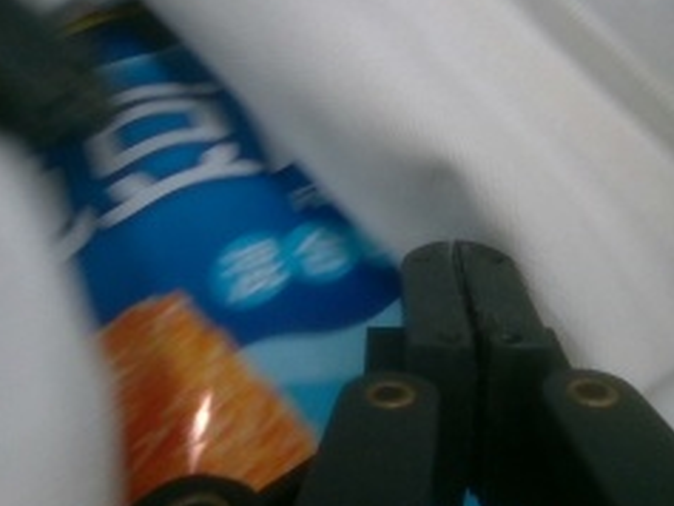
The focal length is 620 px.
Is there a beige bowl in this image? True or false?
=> False
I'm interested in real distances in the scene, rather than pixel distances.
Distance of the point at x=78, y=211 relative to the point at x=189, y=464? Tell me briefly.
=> ~66 millimetres
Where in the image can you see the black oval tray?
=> There isn't a black oval tray in this view.
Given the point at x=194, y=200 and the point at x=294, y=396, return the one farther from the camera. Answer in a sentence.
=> The point at x=194, y=200 is deeper.
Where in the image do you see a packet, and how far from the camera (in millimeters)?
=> x=177, y=220, 139 millimetres
